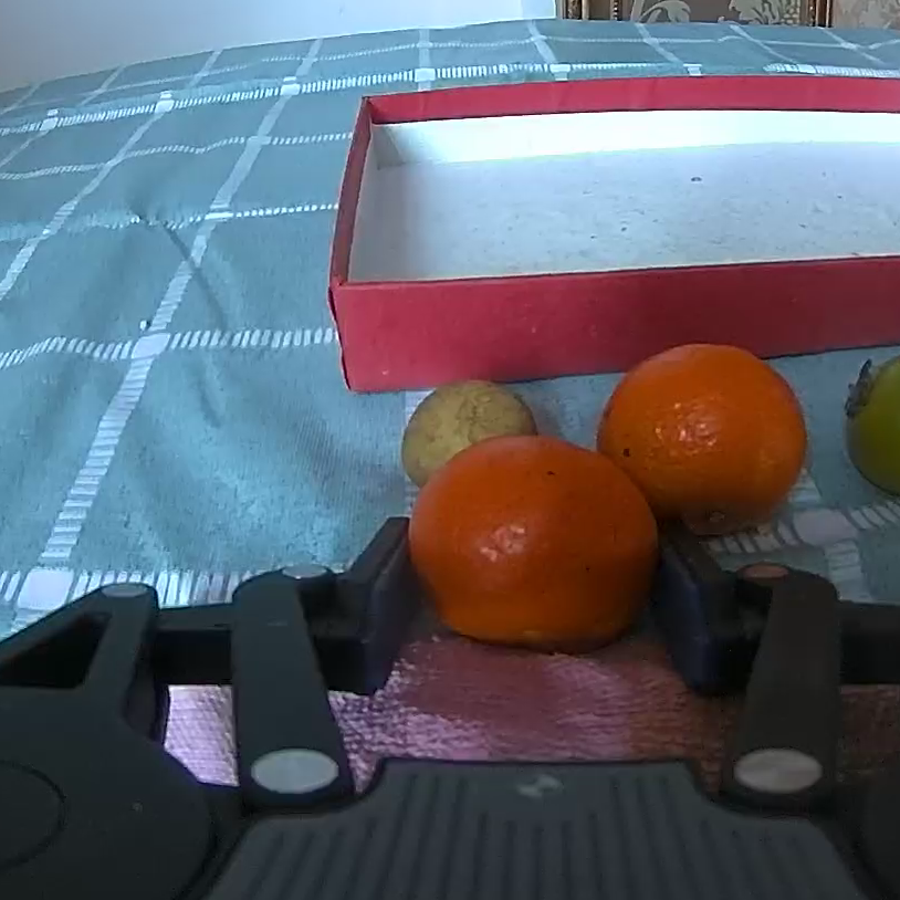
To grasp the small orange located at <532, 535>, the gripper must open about 0.040 m.
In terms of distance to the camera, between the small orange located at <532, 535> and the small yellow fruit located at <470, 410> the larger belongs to the small yellow fruit.
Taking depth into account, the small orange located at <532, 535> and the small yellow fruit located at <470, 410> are 0.060 m apart.
